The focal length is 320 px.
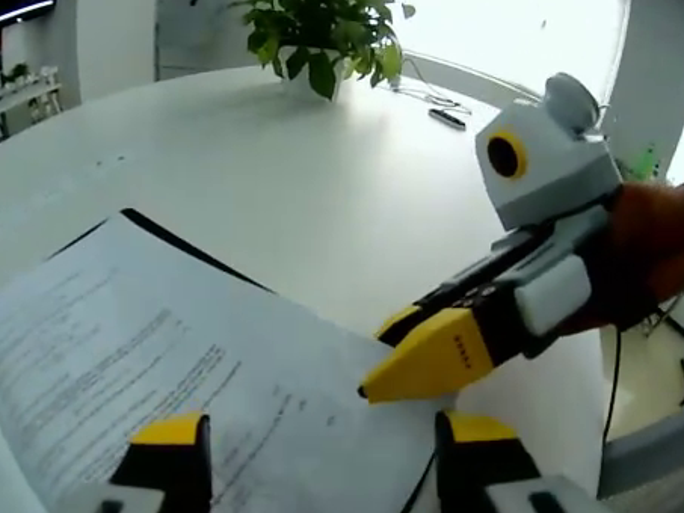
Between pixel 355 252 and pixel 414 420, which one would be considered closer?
pixel 414 420

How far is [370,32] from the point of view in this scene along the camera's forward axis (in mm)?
515

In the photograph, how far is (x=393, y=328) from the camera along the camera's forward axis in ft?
0.596

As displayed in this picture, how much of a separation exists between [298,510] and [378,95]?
95.7cm

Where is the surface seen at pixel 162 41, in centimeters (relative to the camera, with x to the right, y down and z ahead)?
(-180.0, -226.7, 233.8)

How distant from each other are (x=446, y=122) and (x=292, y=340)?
28.76 inches

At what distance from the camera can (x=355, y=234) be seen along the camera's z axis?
0.913ft

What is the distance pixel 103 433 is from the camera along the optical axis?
10.5 cm

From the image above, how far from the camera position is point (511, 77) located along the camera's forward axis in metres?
1.680

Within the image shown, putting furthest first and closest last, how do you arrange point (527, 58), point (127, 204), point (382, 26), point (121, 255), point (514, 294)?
point (527, 58) → point (382, 26) → point (127, 204) → point (121, 255) → point (514, 294)

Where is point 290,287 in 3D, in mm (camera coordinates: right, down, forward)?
(-35, 21, 217)

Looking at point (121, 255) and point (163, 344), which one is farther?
point (121, 255)

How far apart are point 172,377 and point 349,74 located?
2.252ft

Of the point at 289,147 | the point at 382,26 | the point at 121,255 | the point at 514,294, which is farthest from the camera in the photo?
the point at 382,26

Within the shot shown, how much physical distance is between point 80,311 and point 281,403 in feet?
0.484

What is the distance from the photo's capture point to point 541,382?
18.5 cm

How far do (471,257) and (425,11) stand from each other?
2.232 meters

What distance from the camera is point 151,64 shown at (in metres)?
2.020

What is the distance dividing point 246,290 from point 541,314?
0.167m

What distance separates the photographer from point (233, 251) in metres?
0.236

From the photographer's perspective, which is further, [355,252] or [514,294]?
[355,252]

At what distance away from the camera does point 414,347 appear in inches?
4.28

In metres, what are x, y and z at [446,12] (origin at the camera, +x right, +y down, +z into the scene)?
(0.731, -1.662, 1.608)
